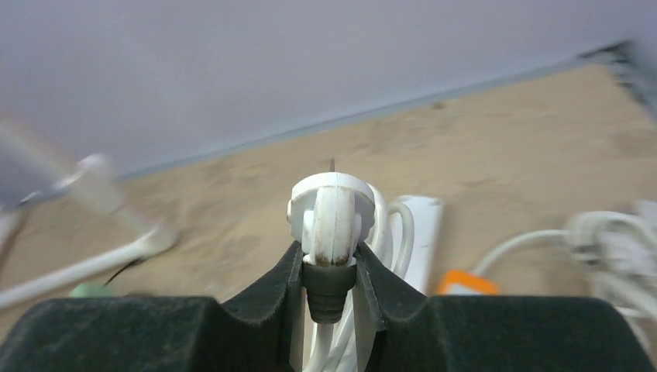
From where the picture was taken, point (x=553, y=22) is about 46.1 cm away.
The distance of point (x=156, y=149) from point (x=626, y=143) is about 71.9 cm.
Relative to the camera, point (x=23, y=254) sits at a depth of 60.0 cm.
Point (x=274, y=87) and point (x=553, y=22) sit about 41.1 cm from each other.
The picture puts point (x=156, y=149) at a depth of 63.0 cm.
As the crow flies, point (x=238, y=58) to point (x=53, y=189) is 53.3 cm.
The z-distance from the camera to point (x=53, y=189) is 70.1 cm.
